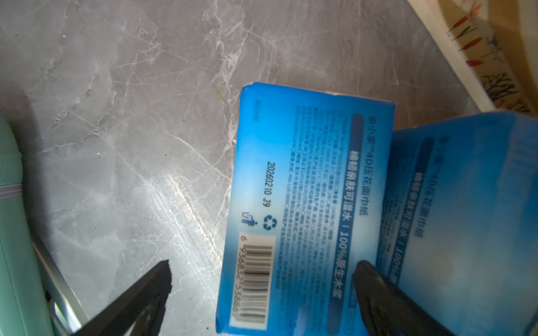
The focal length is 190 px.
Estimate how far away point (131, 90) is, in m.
0.170
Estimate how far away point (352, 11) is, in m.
0.170
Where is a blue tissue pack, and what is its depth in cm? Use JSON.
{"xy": [306, 204], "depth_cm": 9.6}
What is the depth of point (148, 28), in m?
0.170
